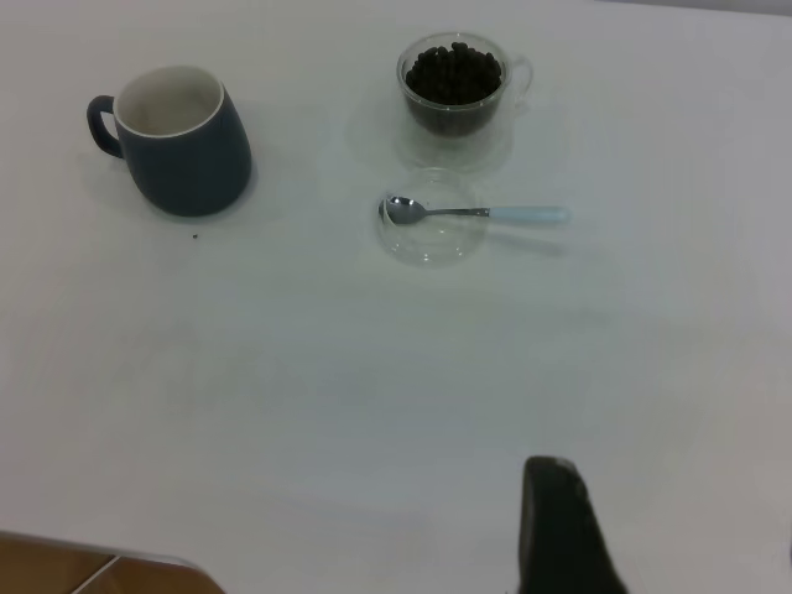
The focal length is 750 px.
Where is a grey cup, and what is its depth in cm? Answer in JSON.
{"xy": [178, 141], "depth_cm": 53.5}
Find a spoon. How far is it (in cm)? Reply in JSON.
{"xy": [478, 213], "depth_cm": 59.6}
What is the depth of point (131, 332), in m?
0.552
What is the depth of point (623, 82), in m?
0.665
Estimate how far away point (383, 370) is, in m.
0.527
